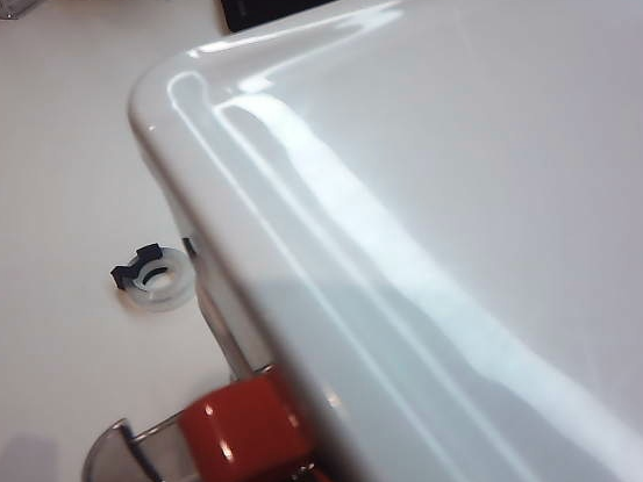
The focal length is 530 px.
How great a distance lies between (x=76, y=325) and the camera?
37.7 cm

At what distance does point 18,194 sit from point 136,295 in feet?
0.62

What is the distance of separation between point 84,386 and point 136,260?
10.1 centimetres

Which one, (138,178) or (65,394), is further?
(138,178)

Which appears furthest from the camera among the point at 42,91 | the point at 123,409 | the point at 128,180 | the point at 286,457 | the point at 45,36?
the point at 45,36

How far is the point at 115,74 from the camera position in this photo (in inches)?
24.72

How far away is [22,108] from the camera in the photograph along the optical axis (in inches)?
23.06

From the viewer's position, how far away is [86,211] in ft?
1.51

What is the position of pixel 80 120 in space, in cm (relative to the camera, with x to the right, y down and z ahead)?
(-25.7, -12.9, 56.4)

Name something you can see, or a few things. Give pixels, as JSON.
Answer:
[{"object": "transparent tape", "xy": [156, 278]}]

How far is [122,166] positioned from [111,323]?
0.609 feet

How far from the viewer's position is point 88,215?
0.46 m

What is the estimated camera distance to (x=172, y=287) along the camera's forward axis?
0.40 m

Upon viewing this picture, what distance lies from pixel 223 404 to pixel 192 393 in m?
0.27

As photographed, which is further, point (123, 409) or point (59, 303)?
point (59, 303)

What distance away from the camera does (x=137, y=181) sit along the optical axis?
1.595 feet

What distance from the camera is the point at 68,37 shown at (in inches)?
27.81

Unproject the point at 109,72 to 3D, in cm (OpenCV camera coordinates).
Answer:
(-25.3, -20.1, 63.3)
